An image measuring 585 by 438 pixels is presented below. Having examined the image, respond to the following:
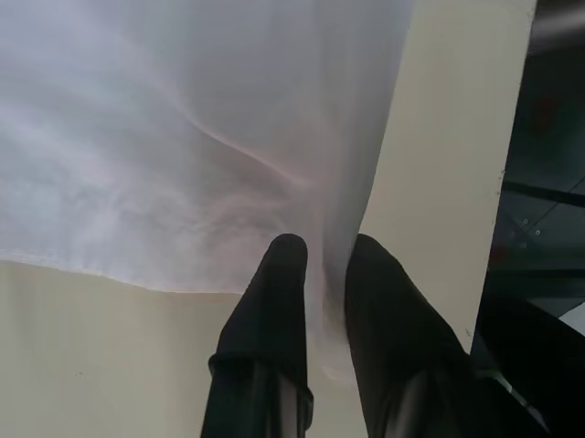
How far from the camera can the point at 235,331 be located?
64 millimetres

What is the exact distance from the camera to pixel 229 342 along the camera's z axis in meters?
0.06

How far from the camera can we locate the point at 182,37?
14.1 centimetres

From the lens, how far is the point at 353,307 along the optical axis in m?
0.07

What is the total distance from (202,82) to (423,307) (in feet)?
0.40

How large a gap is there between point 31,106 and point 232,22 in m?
0.09

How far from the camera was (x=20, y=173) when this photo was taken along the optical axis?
0.442 feet

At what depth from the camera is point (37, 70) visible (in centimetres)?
13.7

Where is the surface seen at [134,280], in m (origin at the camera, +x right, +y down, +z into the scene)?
(-0.061, 0.023, 0.138)

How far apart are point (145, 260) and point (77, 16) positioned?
0.10 metres

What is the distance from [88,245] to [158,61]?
0.254 feet

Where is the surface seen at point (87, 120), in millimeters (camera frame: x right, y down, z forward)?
(-80, -39, 139)

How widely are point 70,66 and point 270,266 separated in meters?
0.12

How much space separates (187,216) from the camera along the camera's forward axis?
133 millimetres

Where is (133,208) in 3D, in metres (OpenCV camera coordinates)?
(-0.059, -0.004, 0.134)

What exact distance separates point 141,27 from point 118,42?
1.1cm

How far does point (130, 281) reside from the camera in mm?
138

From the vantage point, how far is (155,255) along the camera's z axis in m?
0.14
